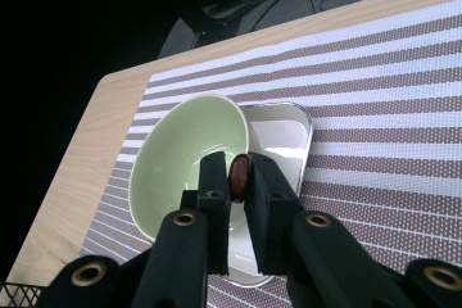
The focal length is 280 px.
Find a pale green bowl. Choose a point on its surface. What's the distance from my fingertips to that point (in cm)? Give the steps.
Where the fingertips would meet: pixel (229, 170), depth ~ 11.2 cm
Pale green bowl: pixel (203, 128), depth ~ 25.9 cm
Forward = object depth - fingertip depth = 25.9 - 11.2 = 14.7 cm
Right of the fingertips ~ -1.3 cm
Down from the fingertips ~ -3.0 cm
Distance = sqrt(forward**2 + right**2 + down**2) = sqrt(14.7**2 + (-1.3)**2 + (-3.0)**2) = 15.1 cm
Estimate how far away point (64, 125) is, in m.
1.119
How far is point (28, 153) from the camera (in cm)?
102.3
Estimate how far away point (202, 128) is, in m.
0.259
